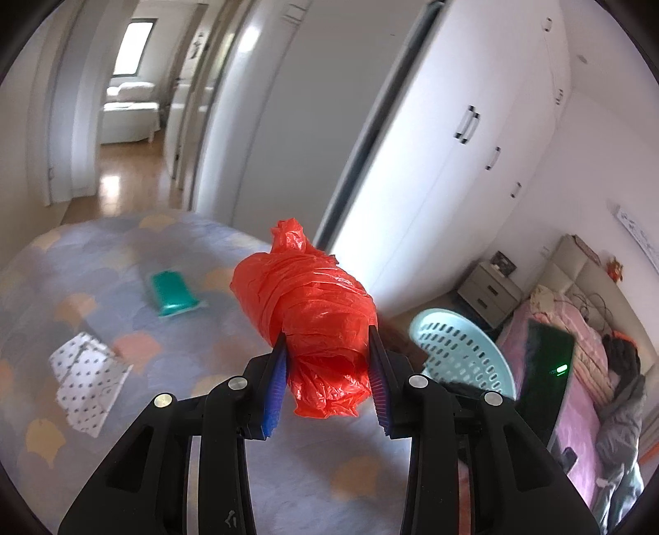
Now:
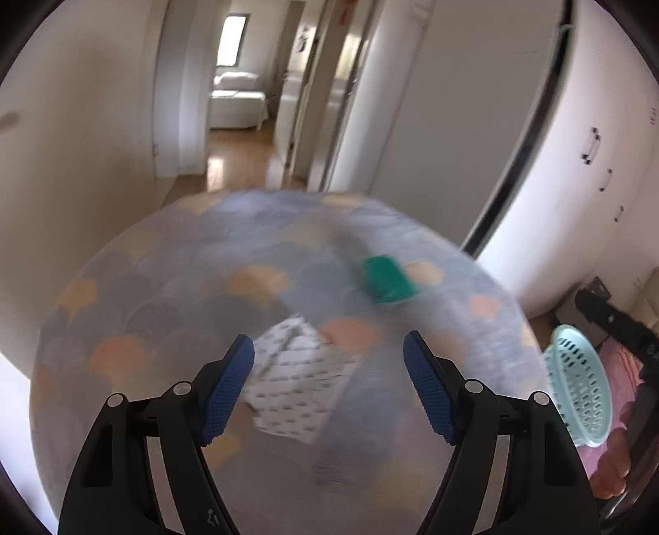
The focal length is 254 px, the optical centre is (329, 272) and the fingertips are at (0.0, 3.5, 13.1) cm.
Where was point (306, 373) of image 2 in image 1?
[97, 382]
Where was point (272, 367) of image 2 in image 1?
[68, 376]
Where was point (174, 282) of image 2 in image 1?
[25, 314]
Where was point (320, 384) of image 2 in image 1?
[104, 390]
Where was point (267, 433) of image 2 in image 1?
[76, 429]
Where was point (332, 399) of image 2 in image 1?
[109, 402]
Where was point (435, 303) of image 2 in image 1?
[226, 309]
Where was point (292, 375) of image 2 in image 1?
[86, 383]
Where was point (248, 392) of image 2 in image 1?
[57, 396]
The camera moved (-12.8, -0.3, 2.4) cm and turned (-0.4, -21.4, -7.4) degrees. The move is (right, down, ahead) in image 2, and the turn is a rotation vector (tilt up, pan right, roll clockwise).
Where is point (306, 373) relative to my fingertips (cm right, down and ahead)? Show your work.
Same point in image 1: (97, 382)
Lens distortion: too large to triangulate
Depth by eye: about 17.0 cm
Right of the camera: about -1.6 cm
Down from the camera: about 7.2 cm
From the fingertips = (right, down, depth) - fingertips = (-1.6, 7.2, 17.0) - (0.0, 3.5, 13.1) = (-1.6, 3.7, 3.9) cm
If I closed now, would that point be between the fingertips? no
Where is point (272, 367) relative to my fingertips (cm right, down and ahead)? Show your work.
Same point in image 1: (68, 376)
Lens distortion: too large to triangulate
Depth by eye: about 16.7 cm
Right of the camera: about -4.0 cm
Down from the camera: about 6.7 cm
From the fingertips = (right, down, depth) - fingertips = (-4.0, 6.7, 16.7) - (0.0, 3.5, 13.1) = (-4.0, 3.2, 3.6) cm
If I closed now, would that point be between the fingertips? no
